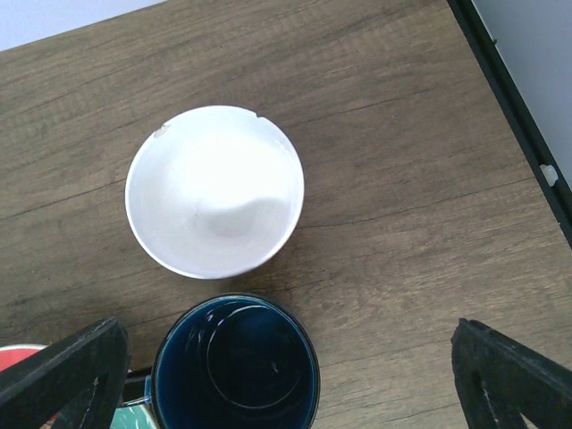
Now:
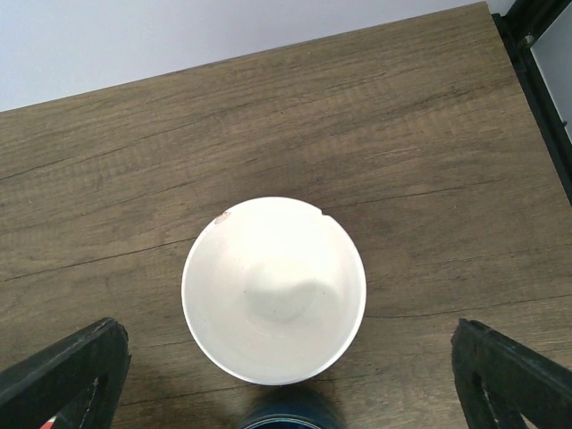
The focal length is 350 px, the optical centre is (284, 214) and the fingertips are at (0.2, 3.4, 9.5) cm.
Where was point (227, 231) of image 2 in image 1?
[167, 144]
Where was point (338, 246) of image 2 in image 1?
[276, 146]
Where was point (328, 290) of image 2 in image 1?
[275, 201]
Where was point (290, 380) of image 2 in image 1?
[238, 271]
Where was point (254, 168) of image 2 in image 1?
[198, 101]
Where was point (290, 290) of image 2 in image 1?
[239, 208]
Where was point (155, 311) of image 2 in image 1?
[110, 246]
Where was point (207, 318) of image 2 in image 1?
[155, 229]
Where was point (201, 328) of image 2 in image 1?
[149, 237]
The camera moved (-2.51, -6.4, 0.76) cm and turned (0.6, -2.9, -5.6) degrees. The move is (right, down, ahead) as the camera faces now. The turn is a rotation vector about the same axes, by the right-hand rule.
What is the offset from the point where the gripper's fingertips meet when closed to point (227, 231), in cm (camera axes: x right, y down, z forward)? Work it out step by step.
Same point in image 1: (167, 144)
Lens distortion: small
With the camera's turn undone = (167, 144) rotated by (-0.6, 2.9, 5.6) degrees = (194, 139)
Parallax in y = 139 - 231 = -92 px
Pixels from centre = 139 - 214 = -75 px
Depth = (focal length * move down - pixels from centre * move ahead) / parallax = (350 * (-6.4) - (-75) * 0.76) / (-92) = (-2240 - (-57)) / (-92) = -2183 / (-92) = 23.7 cm
Right of the camera = (x - centre x) * depth / focal length = (227 - 284) * 23.7 / 350 = -3.9 cm
Down from the camera = (y - centre y) * depth / focal length = (231 - 214) * 23.7 / 350 = 1.2 cm
From the fingertips = (right, down, depth) - fingertips = (-3.9, 1.2, 23.7) - (0.2, 3.4, 9.5) = (-4.1, -2.2, 14.2) cm
Would the fingertips close on that exact spot? no
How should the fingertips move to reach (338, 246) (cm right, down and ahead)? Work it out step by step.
Same point in image 1: (276, 146)
Lens distortion: small
With the camera's turn undone = (276, 146) rotated by (-0.6, 2.9, 5.6) degrees = (300, 150)
Parallax in y = 150 - 246 = -96 px
Pixels from centre = 150 - 214 = -64 px
Depth = (focal length * move down - pixels from centre * move ahead) / parallax = (350 * (-6.4) - (-64) * 0.76) / (-96) = (-2240 - (-48.64)) / (-96) = -2191.36 / (-96) = 22.8 cm
Right of the camera = (x - centre x) * depth / focal length = (338 - 284) * 22.8 / 350 = 3.5 cm
Down from the camera = (y - centre y) * depth / focal length = (246 - 214) * 22.8 / 350 = 2.1 cm
From the fingertips = (right, down, depth) - fingertips = (3.5, 2.1, 22.8) - (0.2, 3.4, 9.5) = (3.3, -1.3, 13.3) cm
Would the fingertips close on that exact spot? no
